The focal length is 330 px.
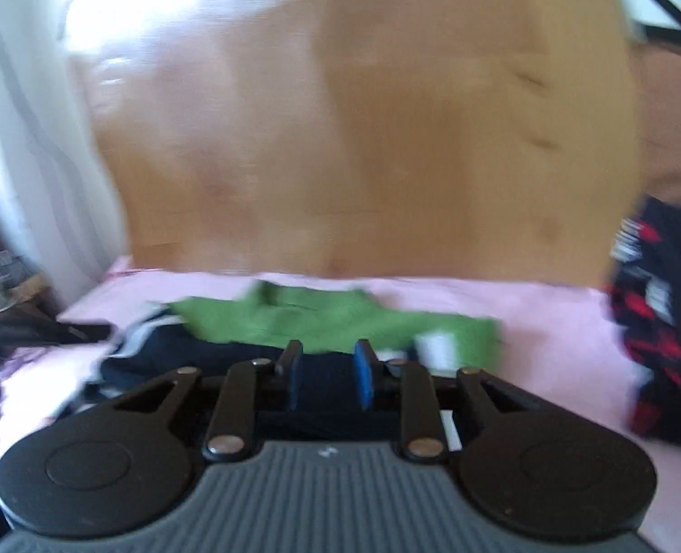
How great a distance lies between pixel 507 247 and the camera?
317mm

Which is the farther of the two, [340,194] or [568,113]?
[340,194]

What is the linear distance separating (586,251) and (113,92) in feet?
2.166

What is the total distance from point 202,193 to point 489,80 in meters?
0.367

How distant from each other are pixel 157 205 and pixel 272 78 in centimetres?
26.9

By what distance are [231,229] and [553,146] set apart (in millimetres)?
390

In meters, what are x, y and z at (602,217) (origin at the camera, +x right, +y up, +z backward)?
(0.269, 0.059, -0.257)

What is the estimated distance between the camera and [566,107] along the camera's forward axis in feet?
0.741

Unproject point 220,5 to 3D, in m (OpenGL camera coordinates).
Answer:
(-0.133, 0.315, -0.269)

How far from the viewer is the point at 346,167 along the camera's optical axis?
0.331m

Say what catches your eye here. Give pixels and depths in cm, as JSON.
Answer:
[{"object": "navy-and-green garment", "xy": [314, 334], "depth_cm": 28.1}, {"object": "pink sheet", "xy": [537, 320], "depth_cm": 25.8}]

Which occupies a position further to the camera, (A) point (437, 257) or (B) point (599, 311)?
(A) point (437, 257)

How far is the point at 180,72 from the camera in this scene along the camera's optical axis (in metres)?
0.324

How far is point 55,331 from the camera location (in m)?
0.313

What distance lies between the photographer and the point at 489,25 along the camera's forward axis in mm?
216

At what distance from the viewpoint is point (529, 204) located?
287mm

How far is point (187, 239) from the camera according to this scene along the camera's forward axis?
1.490 ft

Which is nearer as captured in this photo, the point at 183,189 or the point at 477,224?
the point at 477,224
